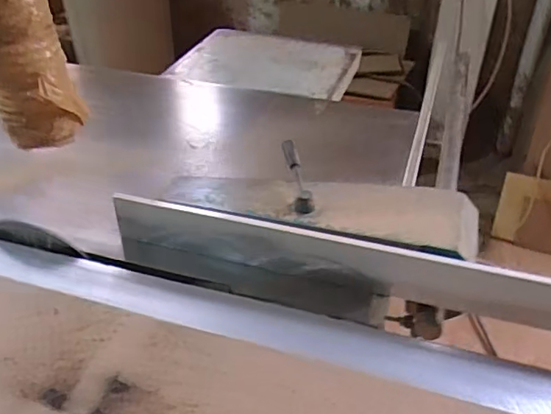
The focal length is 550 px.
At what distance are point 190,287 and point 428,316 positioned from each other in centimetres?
34.6

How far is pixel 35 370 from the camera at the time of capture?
0.643 meters

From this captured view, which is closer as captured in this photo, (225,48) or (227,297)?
(227,297)

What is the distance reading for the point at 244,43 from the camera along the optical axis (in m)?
1.502

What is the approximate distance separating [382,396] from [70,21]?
2.150 metres

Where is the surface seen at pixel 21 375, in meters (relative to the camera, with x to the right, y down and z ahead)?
(-0.295, 0.195, 0.638)

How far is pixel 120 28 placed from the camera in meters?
2.269

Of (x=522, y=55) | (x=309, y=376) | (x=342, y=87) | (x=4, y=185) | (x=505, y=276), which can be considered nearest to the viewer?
(x=309, y=376)

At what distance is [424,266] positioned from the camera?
759 mm

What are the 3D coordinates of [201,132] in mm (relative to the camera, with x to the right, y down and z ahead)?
(-158, -161, 1180)

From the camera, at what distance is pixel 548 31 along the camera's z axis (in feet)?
6.390

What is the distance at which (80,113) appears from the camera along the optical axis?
2.474ft

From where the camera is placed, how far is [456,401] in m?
0.608

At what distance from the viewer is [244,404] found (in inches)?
23.88

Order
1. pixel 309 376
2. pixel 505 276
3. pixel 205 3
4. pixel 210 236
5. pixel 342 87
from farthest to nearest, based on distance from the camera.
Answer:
pixel 205 3, pixel 342 87, pixel 210 236, pixel 505 276, pixel 309 376

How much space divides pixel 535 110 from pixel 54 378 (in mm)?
1977

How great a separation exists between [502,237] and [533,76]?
61.2 cm

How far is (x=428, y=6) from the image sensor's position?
2091mm

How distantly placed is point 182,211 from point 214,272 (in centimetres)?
10.1

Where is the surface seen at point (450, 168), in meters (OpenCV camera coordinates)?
(0.339, -0.075, 1.063)

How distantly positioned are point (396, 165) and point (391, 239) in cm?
27.5

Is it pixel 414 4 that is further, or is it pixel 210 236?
pixel 414 4

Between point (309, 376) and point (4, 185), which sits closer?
point (309, 376)
